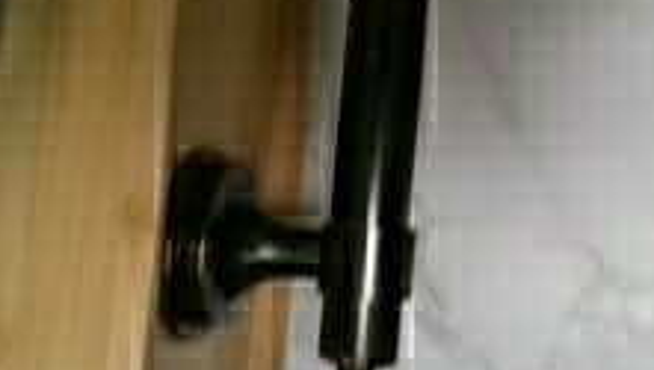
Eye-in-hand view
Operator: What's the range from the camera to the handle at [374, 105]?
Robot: About 9.2 inches
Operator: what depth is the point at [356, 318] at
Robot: About 9.1 inches
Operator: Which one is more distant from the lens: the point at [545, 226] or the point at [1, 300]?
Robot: The point at [545, 226]
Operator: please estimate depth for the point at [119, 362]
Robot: About 8.1 inches
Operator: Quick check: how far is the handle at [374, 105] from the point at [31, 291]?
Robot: About 3.7 inches
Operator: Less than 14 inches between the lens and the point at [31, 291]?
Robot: Yep
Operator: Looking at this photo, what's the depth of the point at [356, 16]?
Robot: About 9.4 inches
